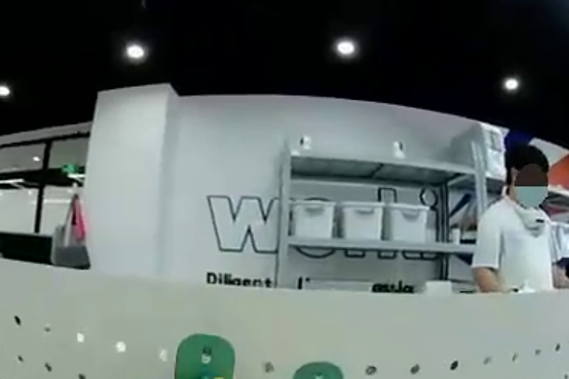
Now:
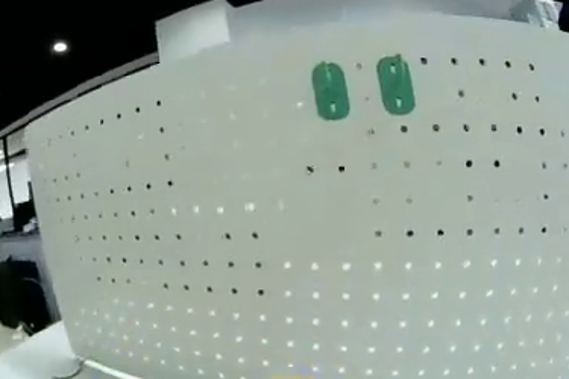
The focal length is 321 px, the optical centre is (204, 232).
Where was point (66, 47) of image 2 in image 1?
[8, 92]
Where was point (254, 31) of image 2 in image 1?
[192, 122]
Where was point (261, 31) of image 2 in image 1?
[198, 127]
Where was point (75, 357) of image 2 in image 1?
out of view
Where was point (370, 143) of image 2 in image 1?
out of view
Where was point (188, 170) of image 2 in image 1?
out of view
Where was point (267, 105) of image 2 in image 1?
out of view
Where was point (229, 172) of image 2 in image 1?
out of view
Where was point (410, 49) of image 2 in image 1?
[360, 358]
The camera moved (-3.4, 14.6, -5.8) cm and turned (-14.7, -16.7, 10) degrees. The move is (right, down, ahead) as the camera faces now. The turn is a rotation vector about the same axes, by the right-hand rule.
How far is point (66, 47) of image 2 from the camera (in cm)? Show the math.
Same point in image 1: (8, 92)
Lens distortion: too large to triangulate
Depth ≈ 302.7 cm
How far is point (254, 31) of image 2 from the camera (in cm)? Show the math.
Same point in image 1: (192, 122)
Lens distortion: too large to triangulate
Depth ≈ 242.2 cm
